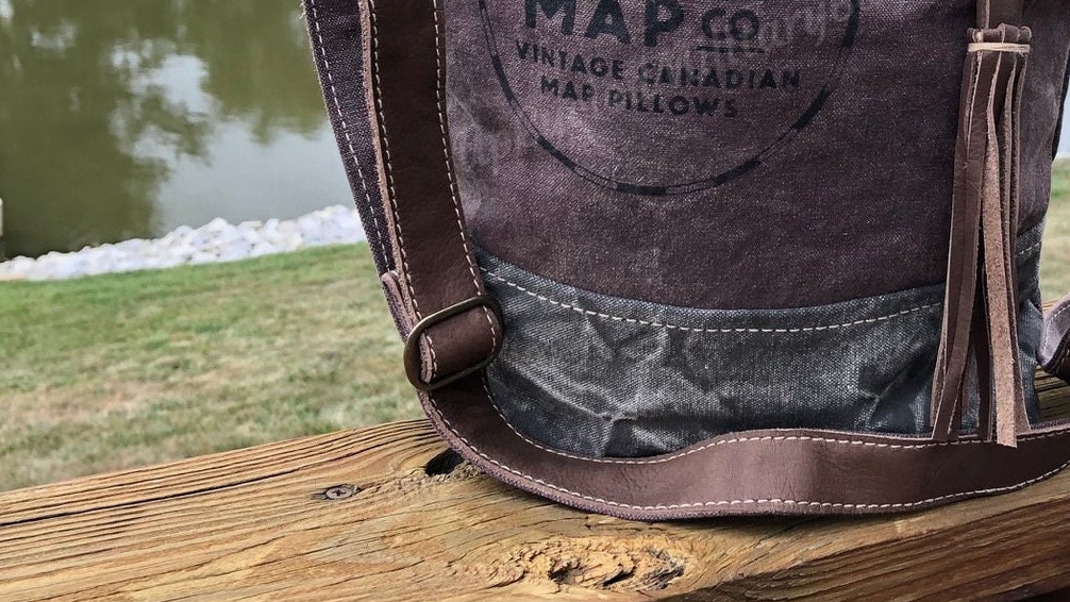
**Question:** Find the depth of the brown leather strap seen at (444, 274).
**Answer:** 0.851 meters.

**Question:** Find the depth of the fringed leather tassel seen at (983, 247).
**Answer:** 0.844 meters.

**Question:** Find the depth of the canvas crossbody bag.
**Answer:** 0.812 meters.

**Question:** Find the depth of the metal slider buckle.
**Answer:** 0.839 meters.

**Question:** Find the depth of the spot at pixel (478, 291).
**Answer:** 0.854 meters.

